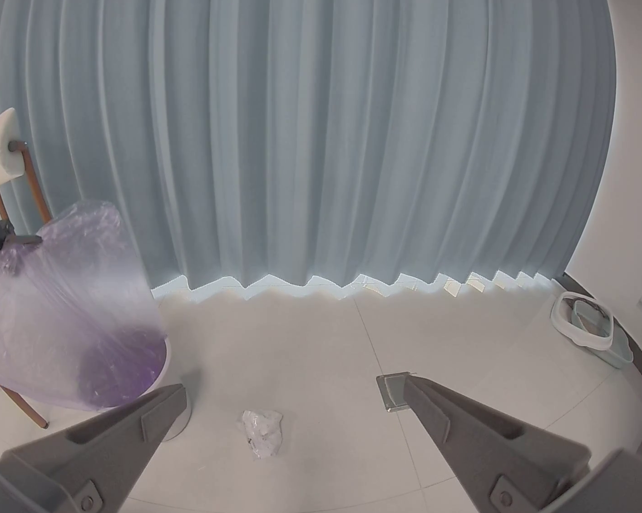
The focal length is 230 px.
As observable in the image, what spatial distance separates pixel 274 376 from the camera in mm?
606

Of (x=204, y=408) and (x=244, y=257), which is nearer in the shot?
(x=204, y=408)

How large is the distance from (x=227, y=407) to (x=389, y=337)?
543 millimetres

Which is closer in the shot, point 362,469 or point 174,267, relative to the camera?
point 362,469

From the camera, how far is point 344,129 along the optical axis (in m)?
0.68

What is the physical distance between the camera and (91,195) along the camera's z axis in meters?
0.60

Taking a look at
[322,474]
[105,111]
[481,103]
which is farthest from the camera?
[481,103]

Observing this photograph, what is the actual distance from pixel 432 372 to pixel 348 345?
27.2 cm

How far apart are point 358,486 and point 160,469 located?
0.45 m

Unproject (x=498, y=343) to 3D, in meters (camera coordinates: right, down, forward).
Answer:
(0.661, 0.304, 0.721)

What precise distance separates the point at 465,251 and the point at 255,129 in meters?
0.93

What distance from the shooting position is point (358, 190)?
2.459 feet

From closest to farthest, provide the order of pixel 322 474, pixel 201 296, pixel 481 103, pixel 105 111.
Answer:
pixel 322 474 → pixel 105 111 → pixel 481 103 → pixel 201 296

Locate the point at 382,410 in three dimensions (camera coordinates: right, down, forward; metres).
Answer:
(0.168, 0.397, 0.536)

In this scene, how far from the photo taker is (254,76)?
0.57 m

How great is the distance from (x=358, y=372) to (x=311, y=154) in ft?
2.15

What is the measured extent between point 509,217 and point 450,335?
0.57 m

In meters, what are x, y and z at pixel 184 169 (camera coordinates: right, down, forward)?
(-0.427, -0.282, 0.654)

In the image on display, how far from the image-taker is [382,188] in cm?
80.2

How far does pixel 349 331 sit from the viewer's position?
2.522ft

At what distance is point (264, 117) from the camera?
2.183ft

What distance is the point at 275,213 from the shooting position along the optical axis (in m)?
0.83

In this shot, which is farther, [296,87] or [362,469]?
[296,87]
